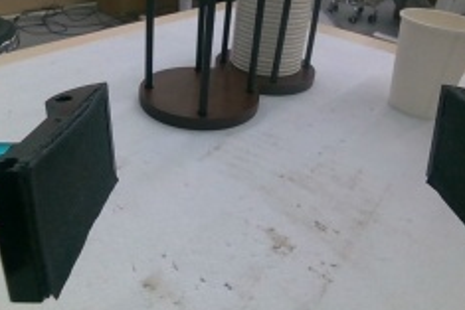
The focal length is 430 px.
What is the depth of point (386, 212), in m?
0.280
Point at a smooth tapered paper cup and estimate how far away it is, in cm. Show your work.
Position in the image: (438, 40)
Endpoints: (396, 59), (464, 68)
Span in pixels = √((464 − 396)² + (68 − 59)²) = 69 px
Real span ≈ 5.9 cm
Depth = focal length × real span ÷ span in pixels = 430 × 5.9 ÷ 69 = 36.8 cm
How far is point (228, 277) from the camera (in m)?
0.220
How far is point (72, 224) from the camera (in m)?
0.085
